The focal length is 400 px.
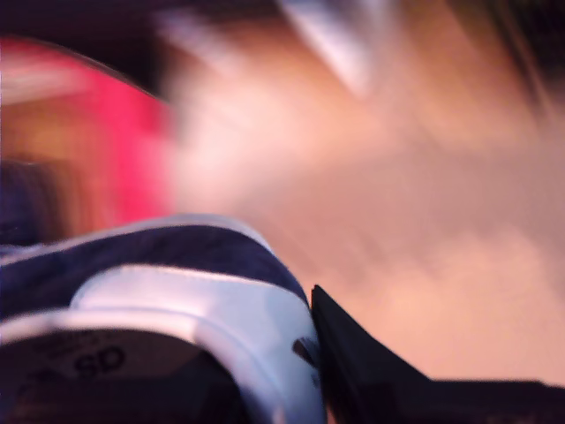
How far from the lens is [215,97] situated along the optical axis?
396 mm

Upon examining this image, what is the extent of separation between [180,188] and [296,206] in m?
0.121

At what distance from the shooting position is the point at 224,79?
0.395 meters

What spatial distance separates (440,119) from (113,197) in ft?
0.899

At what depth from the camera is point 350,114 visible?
1.165ft

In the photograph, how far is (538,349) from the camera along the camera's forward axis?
0.296m

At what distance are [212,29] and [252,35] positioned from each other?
41 millimetres

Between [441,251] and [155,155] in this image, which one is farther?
[155,155]

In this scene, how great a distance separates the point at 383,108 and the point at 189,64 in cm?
20.1

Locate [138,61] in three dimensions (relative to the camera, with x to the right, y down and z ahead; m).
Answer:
(-0.154, -0.155, 0.415)

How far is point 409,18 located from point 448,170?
0.136 m

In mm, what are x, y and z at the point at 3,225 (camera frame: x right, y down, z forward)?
(-260, 13, 369)

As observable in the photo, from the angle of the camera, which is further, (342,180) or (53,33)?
(342,180)

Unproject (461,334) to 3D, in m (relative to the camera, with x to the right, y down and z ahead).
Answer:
(0.134, 0.095, 0.312)

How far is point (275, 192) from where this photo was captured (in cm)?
36.9

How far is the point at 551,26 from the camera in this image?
0.302 metres

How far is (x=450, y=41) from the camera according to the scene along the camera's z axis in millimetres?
335

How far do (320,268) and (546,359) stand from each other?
17.9 centimetres

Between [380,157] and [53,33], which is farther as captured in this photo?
[380,157]

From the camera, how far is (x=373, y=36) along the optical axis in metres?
0.355

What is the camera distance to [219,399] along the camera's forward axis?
0.204ft
